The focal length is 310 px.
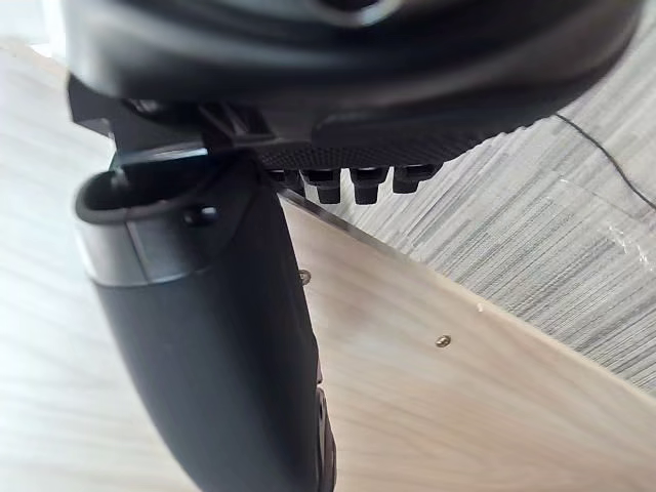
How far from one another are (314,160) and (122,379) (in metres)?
0.12

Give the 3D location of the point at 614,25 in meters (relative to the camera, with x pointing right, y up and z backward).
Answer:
(0.042, 0.034, -0.045)

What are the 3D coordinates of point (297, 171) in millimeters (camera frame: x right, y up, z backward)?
(-12, 25, -99)

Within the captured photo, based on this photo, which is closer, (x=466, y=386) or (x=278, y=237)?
(x=278, y=237)

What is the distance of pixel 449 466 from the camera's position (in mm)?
207

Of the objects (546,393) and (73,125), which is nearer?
(73,125)

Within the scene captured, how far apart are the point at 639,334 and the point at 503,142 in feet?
2.29

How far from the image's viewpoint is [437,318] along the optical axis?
141mm

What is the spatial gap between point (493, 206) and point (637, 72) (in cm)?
46.8

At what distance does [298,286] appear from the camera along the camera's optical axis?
0.242 ft

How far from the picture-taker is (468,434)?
0.633 feet

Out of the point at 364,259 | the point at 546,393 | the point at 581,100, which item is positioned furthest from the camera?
the point at 581,100

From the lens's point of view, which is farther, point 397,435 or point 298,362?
point 397,435

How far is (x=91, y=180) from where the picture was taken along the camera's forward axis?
5.1cm

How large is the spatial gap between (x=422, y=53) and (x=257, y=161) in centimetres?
3.7

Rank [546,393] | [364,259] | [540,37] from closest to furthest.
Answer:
[540,37] → [364,259] → [546,393]

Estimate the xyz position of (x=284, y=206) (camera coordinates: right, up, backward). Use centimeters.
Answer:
(-1.7, 1.5, -10.5)

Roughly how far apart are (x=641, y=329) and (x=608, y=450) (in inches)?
33.97

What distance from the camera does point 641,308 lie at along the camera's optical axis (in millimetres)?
823

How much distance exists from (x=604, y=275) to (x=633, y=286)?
9.7 cm

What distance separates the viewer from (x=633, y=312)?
829mm

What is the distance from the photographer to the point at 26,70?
0.08 meters

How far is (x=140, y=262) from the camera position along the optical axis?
4.6cm
